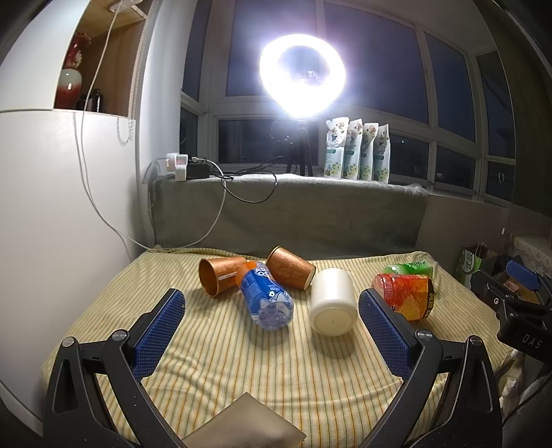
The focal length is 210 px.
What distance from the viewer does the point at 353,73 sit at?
3.559ft

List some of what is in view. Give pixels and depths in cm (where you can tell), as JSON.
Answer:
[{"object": "blue bottle", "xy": [267, 300], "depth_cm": 28.0}, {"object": "glaring ring light", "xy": [302, 72]}, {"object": "white cup", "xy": [333, 302], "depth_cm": 26.5}]

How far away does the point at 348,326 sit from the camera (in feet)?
0.867

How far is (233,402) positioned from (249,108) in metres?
1.350

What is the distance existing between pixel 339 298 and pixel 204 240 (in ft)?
1.358

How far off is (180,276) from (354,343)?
0.363 metres

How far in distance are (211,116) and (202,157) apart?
0.894 ft

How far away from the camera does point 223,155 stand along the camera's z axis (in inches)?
50.77

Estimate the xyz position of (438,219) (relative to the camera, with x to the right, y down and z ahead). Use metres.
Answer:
(0.559, -0.033, 0.555)

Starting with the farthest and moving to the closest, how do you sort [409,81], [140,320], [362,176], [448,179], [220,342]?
1. [448,179]
2. [409,81]
3. [362,176]
4. [220,342]
5. [140,320]

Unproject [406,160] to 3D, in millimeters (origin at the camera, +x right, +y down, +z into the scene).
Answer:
(974, -503, 1266)

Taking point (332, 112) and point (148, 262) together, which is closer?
point (148, 262)

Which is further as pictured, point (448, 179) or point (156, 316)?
point (448, 179)

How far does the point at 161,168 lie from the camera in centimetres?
65.5

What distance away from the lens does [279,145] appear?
4.178 ft

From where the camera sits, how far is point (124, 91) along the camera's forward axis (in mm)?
416

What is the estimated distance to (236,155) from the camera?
1299mm

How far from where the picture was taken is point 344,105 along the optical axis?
116.0cm
